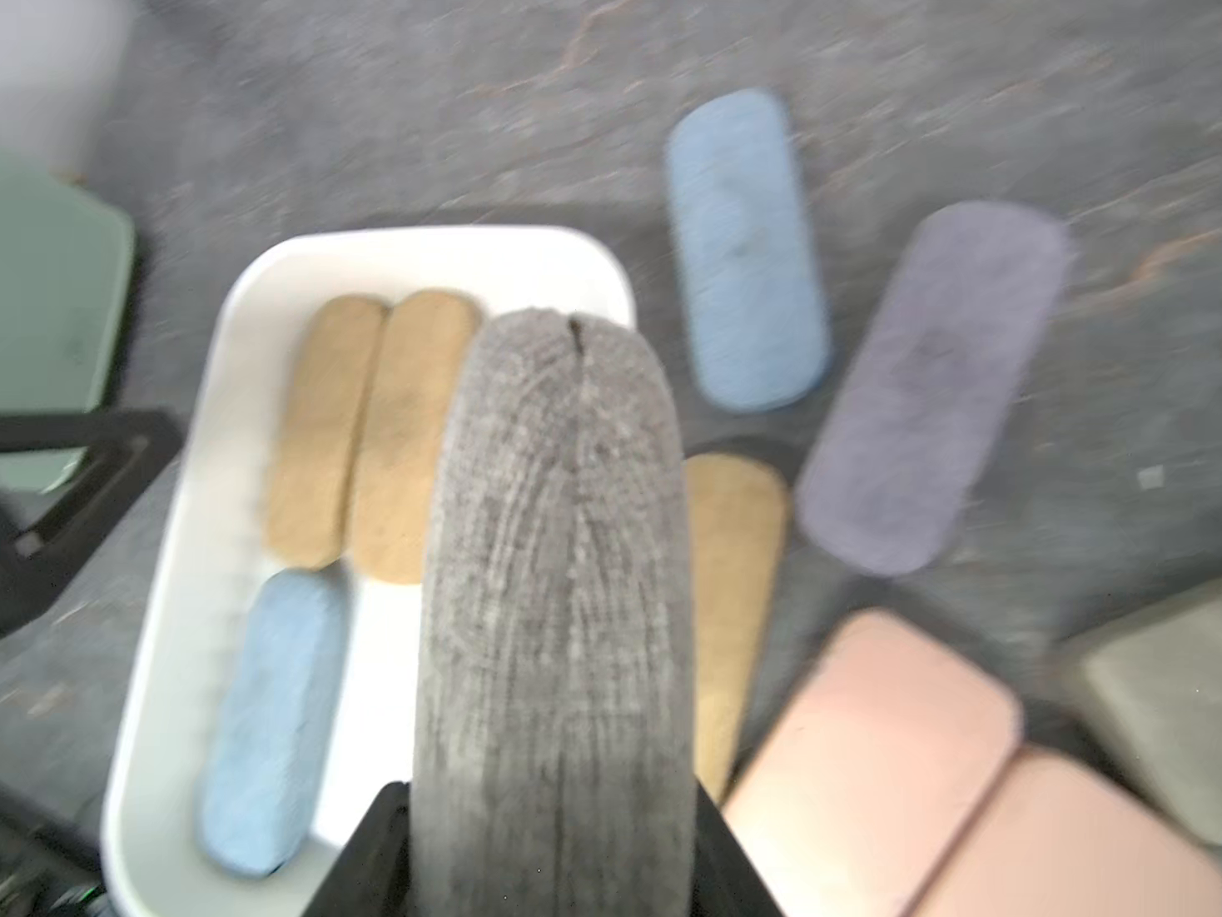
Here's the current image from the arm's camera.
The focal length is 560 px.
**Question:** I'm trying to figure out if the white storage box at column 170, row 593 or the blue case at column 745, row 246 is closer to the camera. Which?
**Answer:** the blue case

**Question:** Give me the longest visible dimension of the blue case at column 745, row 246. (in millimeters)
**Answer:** 159 millimeters

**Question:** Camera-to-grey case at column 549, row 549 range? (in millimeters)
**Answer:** 69 millimeters

